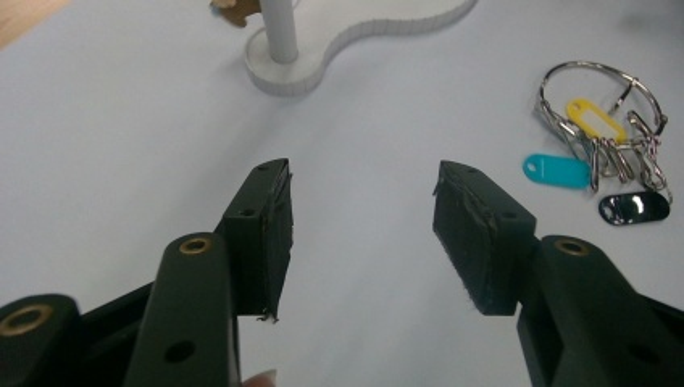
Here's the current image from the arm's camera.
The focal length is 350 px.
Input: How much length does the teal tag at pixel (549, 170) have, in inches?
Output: 1.9
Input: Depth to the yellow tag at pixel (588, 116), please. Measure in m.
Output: 0.262
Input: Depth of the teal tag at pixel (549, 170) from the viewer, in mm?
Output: 245
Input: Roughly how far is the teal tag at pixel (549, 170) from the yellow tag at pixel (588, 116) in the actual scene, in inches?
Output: 2.3
